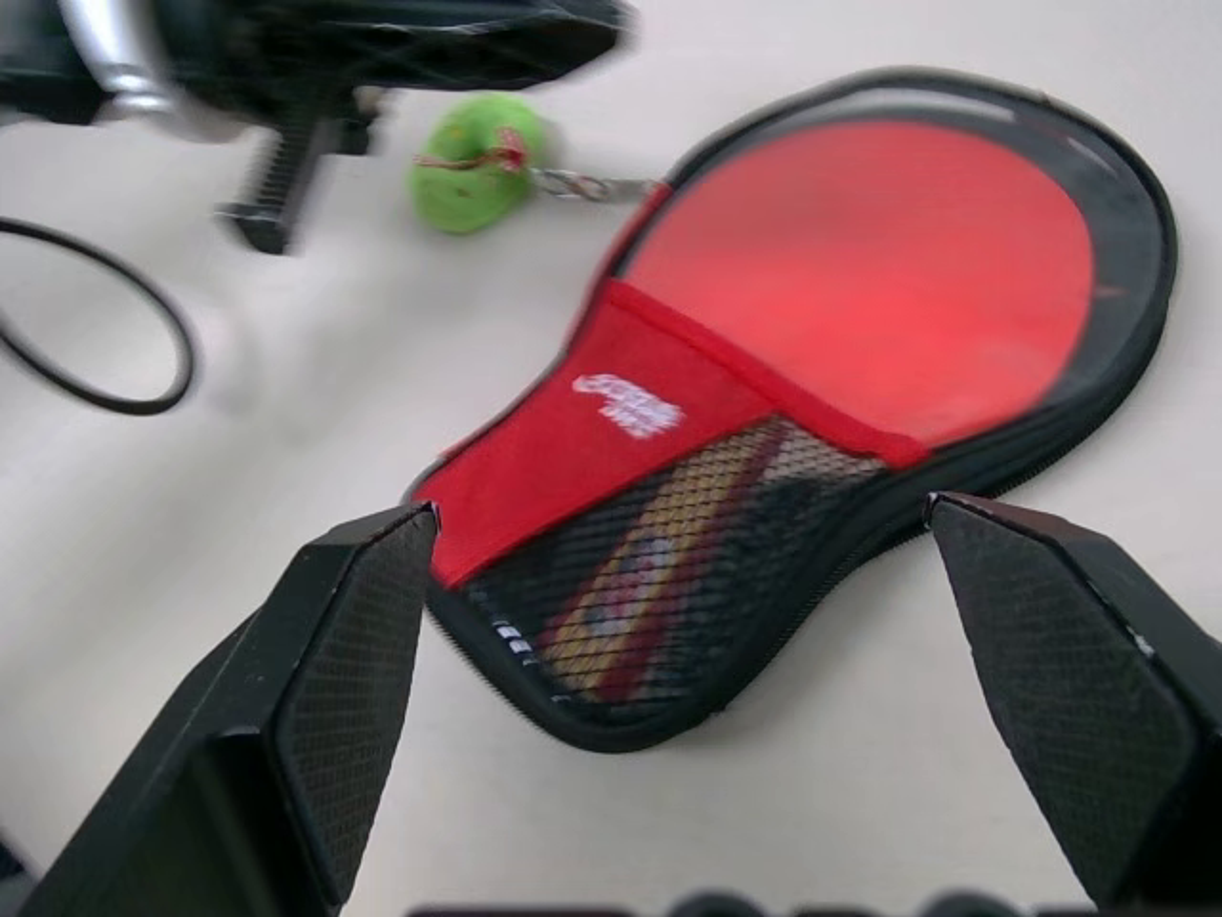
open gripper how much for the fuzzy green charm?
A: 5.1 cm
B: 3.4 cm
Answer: A: 5.1 cm
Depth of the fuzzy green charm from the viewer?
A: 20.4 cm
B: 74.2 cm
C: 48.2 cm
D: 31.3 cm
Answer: D: 31.3 cm
